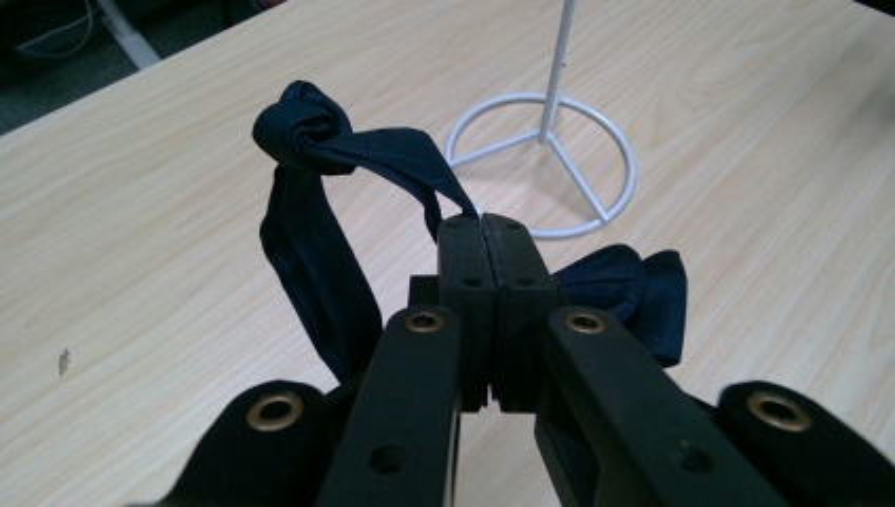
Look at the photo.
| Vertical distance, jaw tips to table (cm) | 16.5 |
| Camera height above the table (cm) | 25.5 |
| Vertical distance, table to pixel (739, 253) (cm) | 0.0 |
